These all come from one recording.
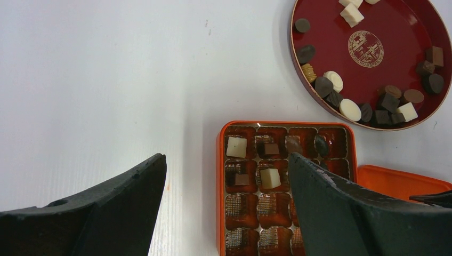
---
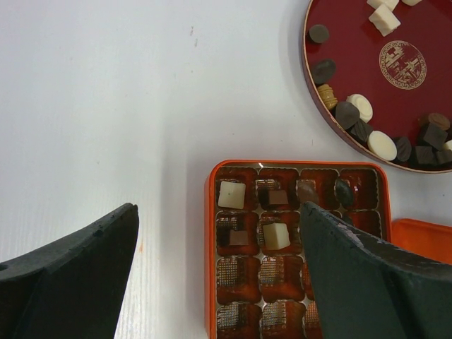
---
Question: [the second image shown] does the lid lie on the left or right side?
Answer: right

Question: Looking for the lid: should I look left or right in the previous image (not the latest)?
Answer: right

